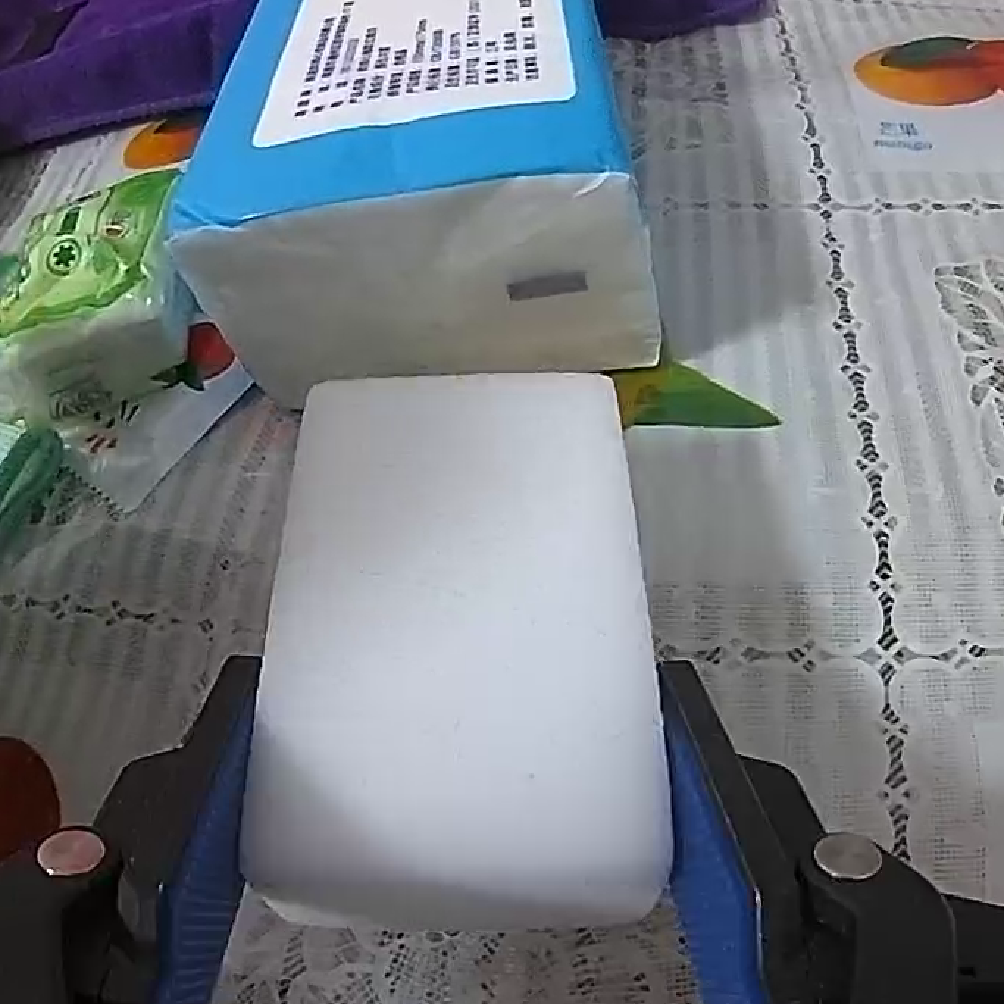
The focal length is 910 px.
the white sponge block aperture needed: 1.9 in
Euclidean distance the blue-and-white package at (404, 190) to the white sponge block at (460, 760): 3.8 in
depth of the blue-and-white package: 6.0 in
